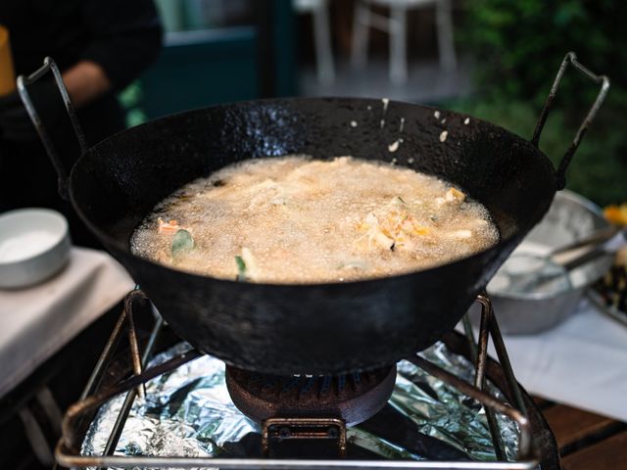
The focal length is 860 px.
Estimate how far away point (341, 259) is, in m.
0.806
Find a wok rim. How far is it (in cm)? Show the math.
Position in the image: (178, 272)
Endpoints: (72, 202), (554, 186)
Size in pixels = sqrt((554 - 72)**2 + (202 - 186)**2) = 482 px
True size ~ 38.9 cm
Distance from the camera = focal length * true size / size in pixels = 860 * 38.9 / 482 = 69.4 cm
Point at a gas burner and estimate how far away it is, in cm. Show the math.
Position in the image: (311, 395)
Endpoints: (230, 395), (391, 393)
Size in pixels = sqrt((391 - 230)**2 + (395 - 393)**2) = 161 px
True size ~ 15.9 cm
Distance from the camera = focal length * true size / size in pixels = 860 * 15.9 / 161 = 84.9 cm
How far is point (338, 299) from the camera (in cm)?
66.7
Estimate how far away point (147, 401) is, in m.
0.915
